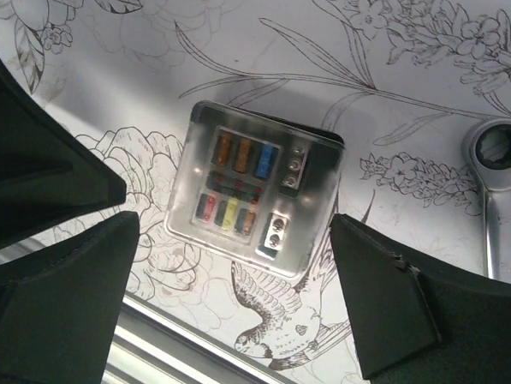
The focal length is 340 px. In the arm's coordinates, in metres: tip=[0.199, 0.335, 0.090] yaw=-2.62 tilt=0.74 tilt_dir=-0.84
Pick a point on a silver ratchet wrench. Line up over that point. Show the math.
Silver ratchet wrench: at (487, 143)
Where the gripper would land: (245, 199)
Gap right in the image ≈ 0.140 m
Gap up in the image ≈ 0.031 m
Image right, in the arm's axes = (cos(yaw), sin(yaw)) = (cos(-2.62), sin(-2.62)) = (-0.867, -0.498)
Image up, in the arm's axes = (-sin(yaw), cos(yaw)) = (0.498, -0.867)
Move = gap right × image right + gap up × image up = 0.140 × (-0.867, -0.498) + 0.031 × (0.498, -0.867) = (-0.106, -0.097) m
New position = tip + move = (0.199, 0.335) + (-0.106, -0.097) = (0.093, 0.238) m
Distance to move = √((-0.106)² + (-0.097)²) = 0.144 m
Lined up already (within 0.02 m)? 0.144 ≥ 0.02, so no
